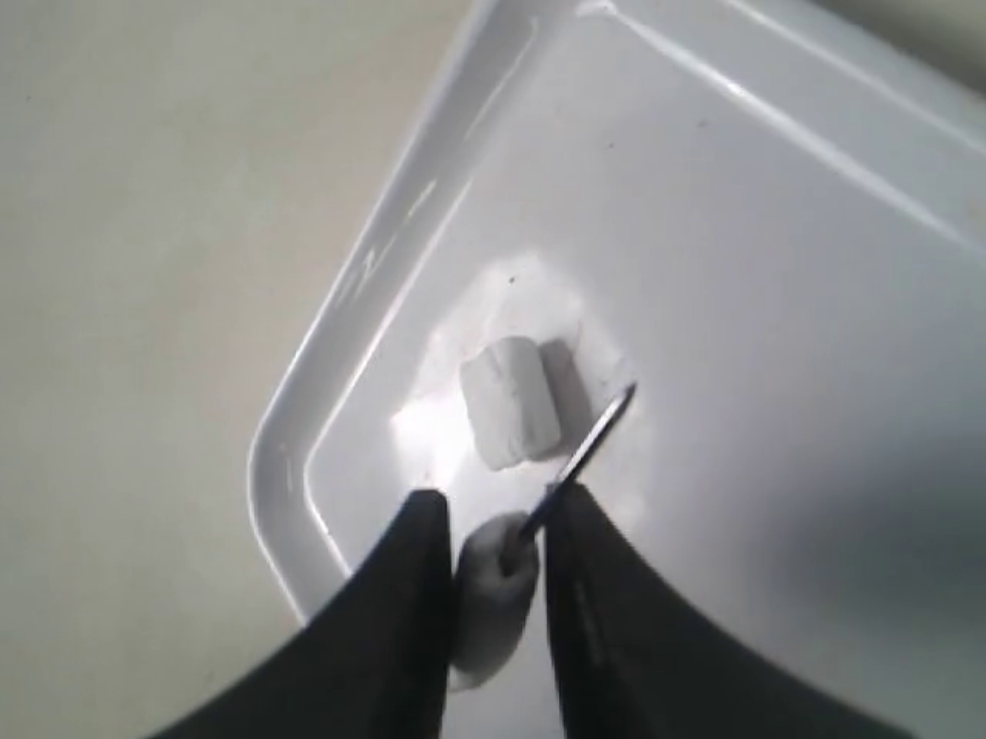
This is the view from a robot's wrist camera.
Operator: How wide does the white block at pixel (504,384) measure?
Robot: I'd put it at 0.8 in.
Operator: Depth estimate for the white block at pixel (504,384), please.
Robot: It's about 6.7 in away.
